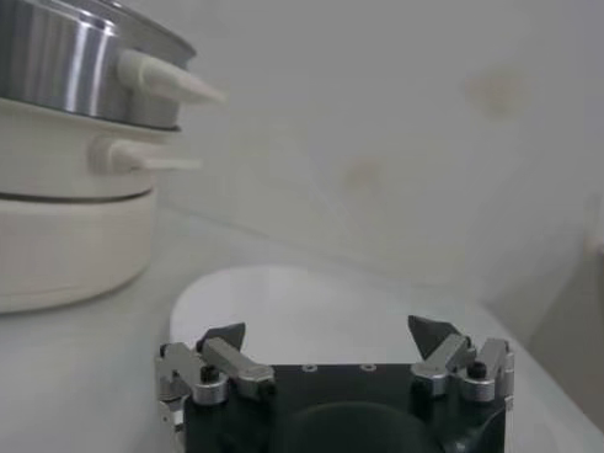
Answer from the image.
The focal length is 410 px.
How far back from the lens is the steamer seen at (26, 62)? roughly 236 millimetres
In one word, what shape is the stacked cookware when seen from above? Round
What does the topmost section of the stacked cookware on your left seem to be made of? Shiny metal, likely stainless steel
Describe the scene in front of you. Your open gripper is at the bottom of the view, facing a flat white item with a rounded edge on a pale surface. To the left is a stack of cookware with cream-coloured lower sections, a shiny metal top section and pale handles sticking out. Behind it all is a plain whitish wall with a few faint tan stains.
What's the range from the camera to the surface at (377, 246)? roughly 660 millimetres
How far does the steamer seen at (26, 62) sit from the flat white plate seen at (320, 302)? roughly 327 millimetres
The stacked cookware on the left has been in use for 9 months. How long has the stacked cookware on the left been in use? It has been in use for 9 months.
